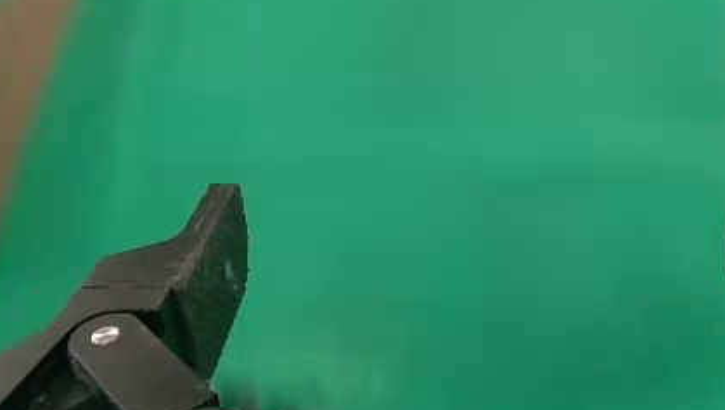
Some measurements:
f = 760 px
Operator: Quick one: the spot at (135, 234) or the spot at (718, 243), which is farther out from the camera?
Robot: the spot at (135, 234)
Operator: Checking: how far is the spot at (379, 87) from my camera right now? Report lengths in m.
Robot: 0.350 metres
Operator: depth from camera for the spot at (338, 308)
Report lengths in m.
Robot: 0.324 metres
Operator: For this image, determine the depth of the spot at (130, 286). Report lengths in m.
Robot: 0.124 metres
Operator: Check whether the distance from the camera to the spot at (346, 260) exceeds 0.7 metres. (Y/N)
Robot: N
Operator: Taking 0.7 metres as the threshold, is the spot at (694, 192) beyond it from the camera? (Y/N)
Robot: N
